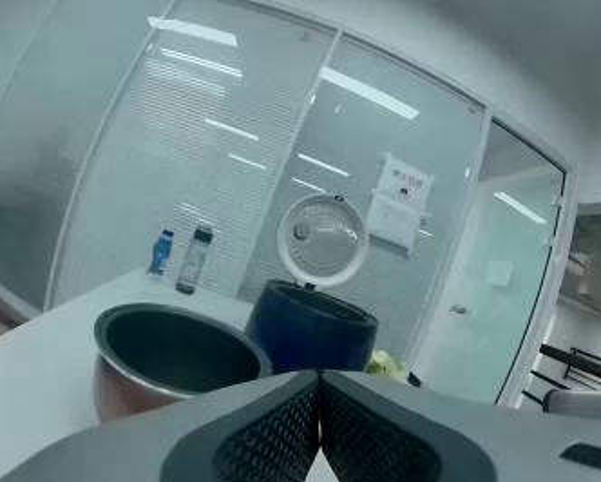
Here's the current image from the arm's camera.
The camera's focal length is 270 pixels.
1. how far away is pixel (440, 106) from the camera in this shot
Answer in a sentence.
From the viewpoint of this photo, pixel (440, 106) is 4.9 feet away.
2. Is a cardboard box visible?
Nope
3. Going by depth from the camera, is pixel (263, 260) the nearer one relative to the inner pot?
Nope
